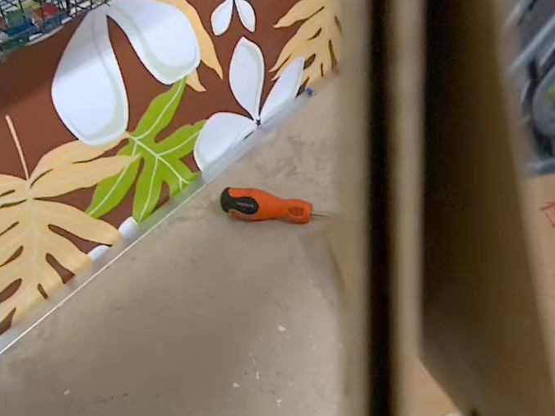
From where the picture was taken, the point at (82,161) is about 67.7 cm away.
The point at (238,172) and the point at (199,321) sit about 22.7 cm from each other.
The point at (289,147) sits 77.6 cm from the camera.
The estimated depth of the point at (199,321) from the camera is 59.3 cm.
The z-distance from the camera to the point at (128,122) is 70.3 cm.
The point at (172,301) lies at roughly 62.1 cm from the camera.
